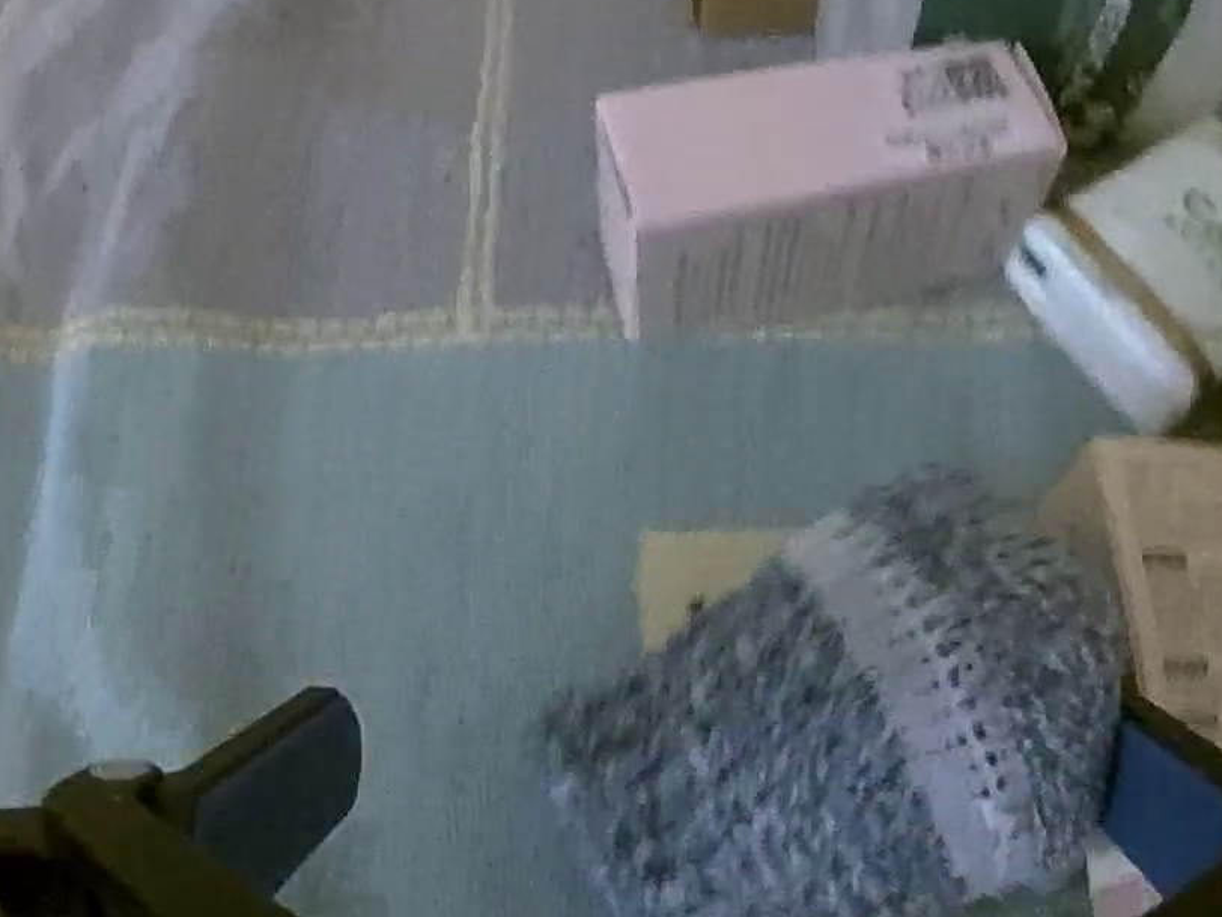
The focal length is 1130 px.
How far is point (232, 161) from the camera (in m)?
0.214
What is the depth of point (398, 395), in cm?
19.5
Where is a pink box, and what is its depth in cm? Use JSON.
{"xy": [870, 181], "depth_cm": 17.8}
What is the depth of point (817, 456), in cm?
19.5
